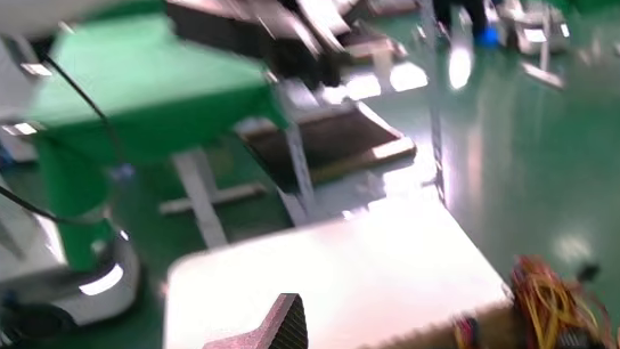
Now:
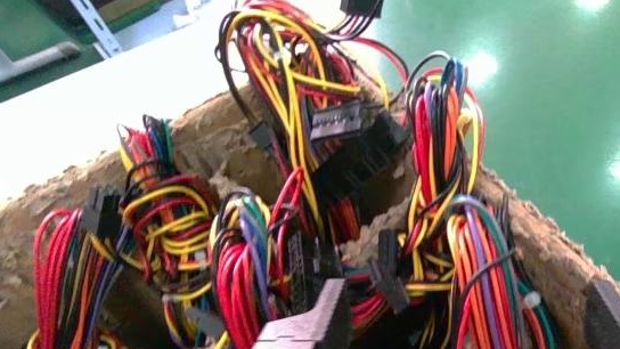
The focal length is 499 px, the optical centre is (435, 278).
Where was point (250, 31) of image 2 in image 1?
[531, 284]
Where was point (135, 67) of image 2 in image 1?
[348, 232]
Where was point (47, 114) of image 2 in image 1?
[284, 253]
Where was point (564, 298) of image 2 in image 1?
out of view
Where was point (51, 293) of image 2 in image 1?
out of view
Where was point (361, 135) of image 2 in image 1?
out of view
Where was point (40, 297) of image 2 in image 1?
out of view
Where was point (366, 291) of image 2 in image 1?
out of view
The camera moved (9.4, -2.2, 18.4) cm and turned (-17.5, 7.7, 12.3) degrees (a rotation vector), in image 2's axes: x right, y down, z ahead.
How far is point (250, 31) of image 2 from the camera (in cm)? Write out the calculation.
Match in image 1: (531, 284)
Lens distortion: small
Corrected for the turn = (531, 284) rotated by (17.5, -7.7, -12.3) degrees = (448, 115)
Shift in x = 448 - 250 = 198 px
Pixels from centre = 448 - 435 = 13 px
Depth = (focal length × move right - pixels from centre × move ahead) / shift = (499 × 9.4 - 13 × 18.4) / 198 = (4690.6 - 239.2) / 198 = 4451.4 / 198 = 22.5 cm
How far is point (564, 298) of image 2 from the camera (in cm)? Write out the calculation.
Match in image 1: out of view, so can't triangulate
Depth ≈ 19.1 cm
